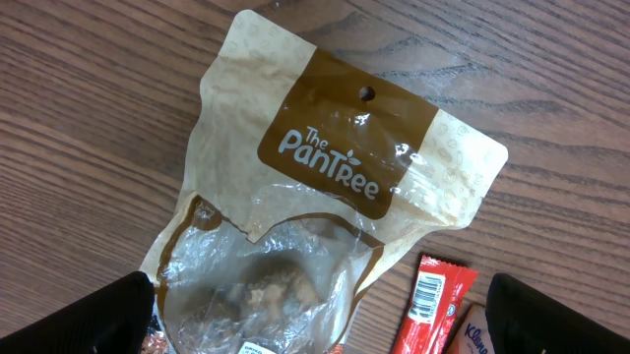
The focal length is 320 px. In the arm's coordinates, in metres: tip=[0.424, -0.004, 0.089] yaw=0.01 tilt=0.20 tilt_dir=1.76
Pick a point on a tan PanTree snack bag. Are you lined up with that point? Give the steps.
Tan PanTree snack bag: at (336, 168)
Going straight down, the gripper lands at: (318, 211)
Offset right in the image ≈ 0.008 m
Offset up in the image ≈ 0.022 m
Image right, in the arm's axes = (cos(yaw), sin(yaw)) = (cos(0.01), sin(0.01)) = (1.000, 0.010)
Image up, in the arm's axes = (-sin(yaw), cos(yaw)) = (-0.010, 1.000)
Move = offset right × image right + offset up × image up = 0.008 × (1.000, 0.010) + 0.022 × (-0.010, 1.000) = (0.008, 0.022) m
New position = tip + move = (0.424, -0.004) + (0.008, 0.022) = (0.432, 0.018) m
Distance to move = √(0.008² + 0.022²) = 0.023 m
Lined up (within 0.02 m)? 0.023 ≥ 0.02, so no
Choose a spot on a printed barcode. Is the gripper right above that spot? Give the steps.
Printed barcode: at (429, 284)
Going straight down, the gripper lands at: (318, 211)
Offset right in the image ≈ 0.066 m
Offset up in the image ≈ -0.053 m
Image right, in the arm's axes = (cos(yaw), sin(yaw)) = (cos(0.01), sin(0.01)) = (1.000, 0.010)
Image up, in the arm's axes = (-sin(yaw), cos(yaw)) = (-0.010, 1.000)
Move = offset right × image right + offset up × image up = 0.066 × (1.000, 0.010) + (-0.053) × (-0.010, 1.000) = (0.067, -0.052) m
New position = tip + move = (0.424, -0.004) + (0.067, -0.052) = (0.491, -0.056) m
Distance to move = √(0.067² + (-0.052)²) = 0.085 m
Lined up (within 0.02 m)? 0.085 ≥ 0.02, so no
